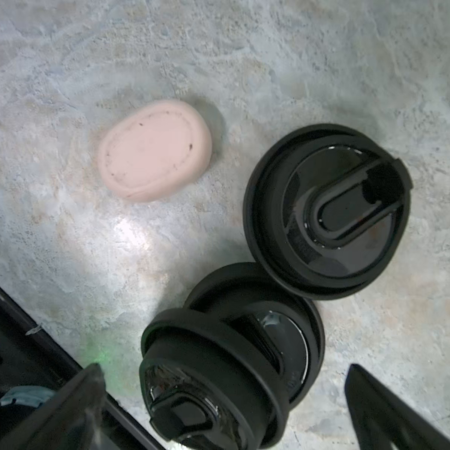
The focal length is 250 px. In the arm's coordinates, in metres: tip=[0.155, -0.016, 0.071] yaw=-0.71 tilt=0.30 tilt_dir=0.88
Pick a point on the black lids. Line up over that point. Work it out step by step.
Black lids: at (327, 210)
Going straight down, the gripper lands at: (221, 342)
Offset right in the picture ≈ 0.051 m
Offset up in the picture ≈ 0.054 m
Picture right, in the arm's axes = (cos(yaw), sin(yaw)) = (cos(-0.71), sin(-0.71)) = (0.758, -0.652)
Picture up, in the arm's axes = (-sin(yaw), cos(yaw)) = (0.652, 0.758)
Move = offset right × picture right + offset up × picture up = 0.051 × (0.758, -0.652) + 0.054 × (0.652, 0.758) = (0.074, 0.008) m
Goal = tip + move = (0.155, -0.016) + (0.074, 0.008) = (0.229, -0.008) m
Distance to move = √(0.074² + 0.008²) = 0.074 m
Lined up before the move (within 0.02 m)? 0.074 ≥ 0.02, so no
